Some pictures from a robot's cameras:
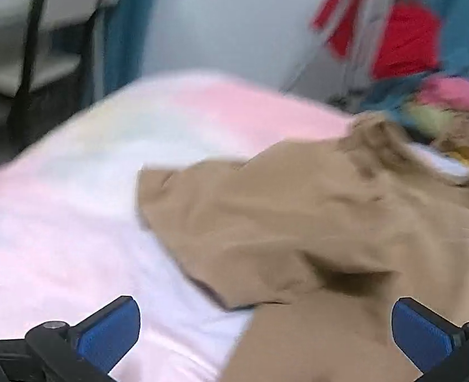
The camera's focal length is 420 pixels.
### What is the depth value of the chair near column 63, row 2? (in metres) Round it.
1.06 metres

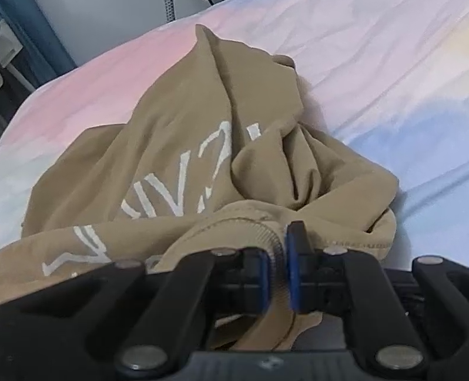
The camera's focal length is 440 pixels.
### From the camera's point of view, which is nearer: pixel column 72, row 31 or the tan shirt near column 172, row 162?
the tan shirt near column 172, row 162

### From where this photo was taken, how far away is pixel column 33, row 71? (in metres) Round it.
1.77 metres

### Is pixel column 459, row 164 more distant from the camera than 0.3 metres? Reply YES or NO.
NO

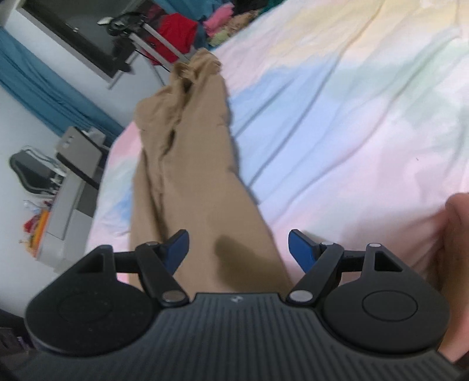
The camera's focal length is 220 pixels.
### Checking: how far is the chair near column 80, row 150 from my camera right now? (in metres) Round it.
1.22 metres

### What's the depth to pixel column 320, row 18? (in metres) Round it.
0.33 metres

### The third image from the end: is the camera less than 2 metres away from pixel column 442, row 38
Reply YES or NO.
YES

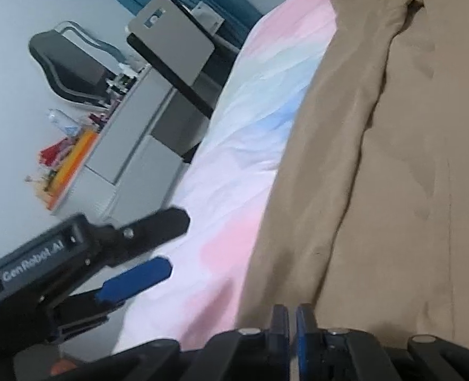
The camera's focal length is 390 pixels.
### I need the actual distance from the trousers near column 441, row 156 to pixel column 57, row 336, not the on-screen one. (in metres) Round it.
0.27 metres

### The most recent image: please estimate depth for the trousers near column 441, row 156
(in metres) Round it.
0.21 metres

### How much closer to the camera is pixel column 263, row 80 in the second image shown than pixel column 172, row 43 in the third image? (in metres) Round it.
0.78 metres

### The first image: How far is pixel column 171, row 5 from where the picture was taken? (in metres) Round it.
1.65 metres

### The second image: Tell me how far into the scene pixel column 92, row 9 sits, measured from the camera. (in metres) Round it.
1.68 metres

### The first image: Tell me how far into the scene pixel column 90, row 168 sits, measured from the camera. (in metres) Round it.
0.36 metres

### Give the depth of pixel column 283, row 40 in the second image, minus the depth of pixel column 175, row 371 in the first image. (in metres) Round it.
0.23 metres

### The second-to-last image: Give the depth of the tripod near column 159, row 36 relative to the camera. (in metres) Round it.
1.02 metres

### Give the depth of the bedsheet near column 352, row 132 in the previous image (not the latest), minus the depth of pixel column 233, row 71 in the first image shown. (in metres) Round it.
-1.50 metres

